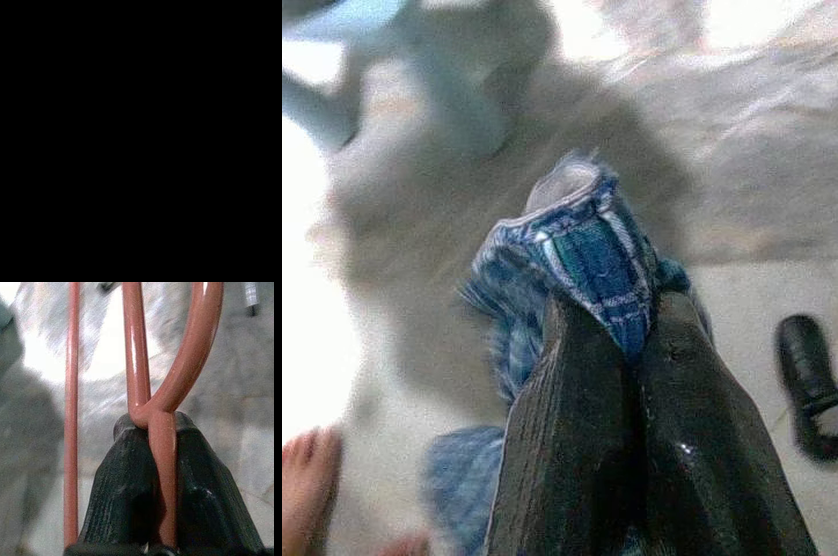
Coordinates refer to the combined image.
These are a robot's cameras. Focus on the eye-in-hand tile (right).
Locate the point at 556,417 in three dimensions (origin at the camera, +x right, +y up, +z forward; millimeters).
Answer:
(0, -18, 60)

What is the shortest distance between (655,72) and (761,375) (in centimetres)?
44.6

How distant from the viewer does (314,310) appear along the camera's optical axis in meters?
0.689

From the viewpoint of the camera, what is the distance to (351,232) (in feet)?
2.274

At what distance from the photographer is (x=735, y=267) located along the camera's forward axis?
0.633 metres

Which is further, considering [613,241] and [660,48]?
[660,48]

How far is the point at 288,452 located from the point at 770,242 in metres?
0.714

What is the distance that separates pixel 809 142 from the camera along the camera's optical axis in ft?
2.084

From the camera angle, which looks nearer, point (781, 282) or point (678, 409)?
point (678, 409)

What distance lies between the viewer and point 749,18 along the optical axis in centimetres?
65.9

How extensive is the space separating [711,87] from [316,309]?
64.1 cm

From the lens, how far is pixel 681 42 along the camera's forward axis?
2.182 ft

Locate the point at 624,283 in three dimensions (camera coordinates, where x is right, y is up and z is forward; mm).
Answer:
(10, -1, 72)

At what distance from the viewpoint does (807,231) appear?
626 mm

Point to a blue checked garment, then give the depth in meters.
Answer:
(589, 249), 0.073 meters

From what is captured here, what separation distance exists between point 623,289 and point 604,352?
0.010 meters

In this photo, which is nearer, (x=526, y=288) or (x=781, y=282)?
(x=526, y=288)

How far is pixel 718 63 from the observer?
0.657 m
